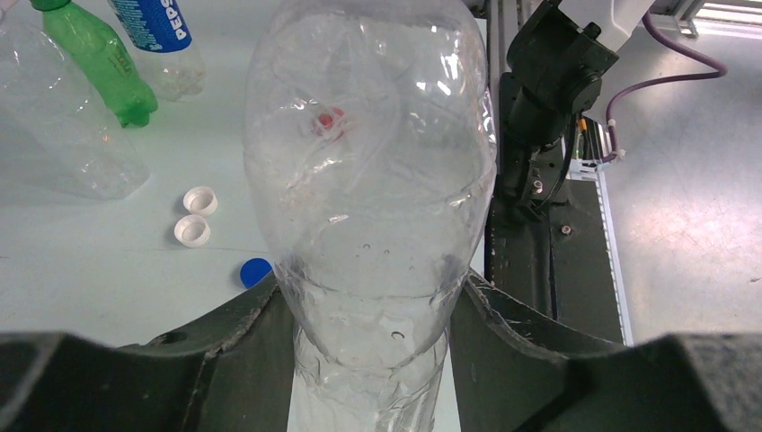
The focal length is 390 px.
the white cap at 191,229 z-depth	389 millimeters
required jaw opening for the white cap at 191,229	34 millimeters
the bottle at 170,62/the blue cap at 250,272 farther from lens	The bottle
